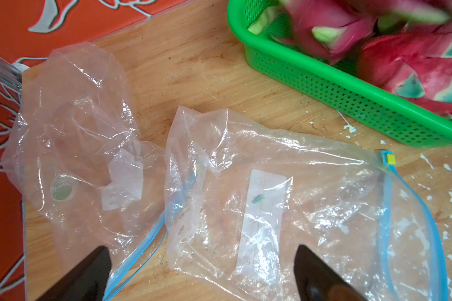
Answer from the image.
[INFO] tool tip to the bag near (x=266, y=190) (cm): 22
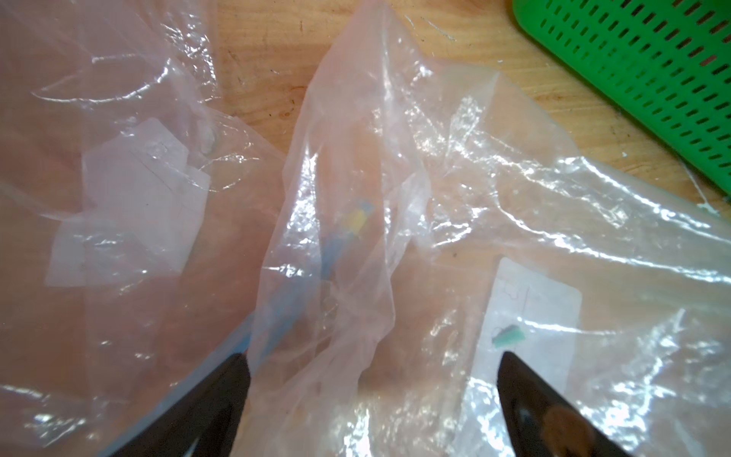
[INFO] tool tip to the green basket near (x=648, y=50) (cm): 23
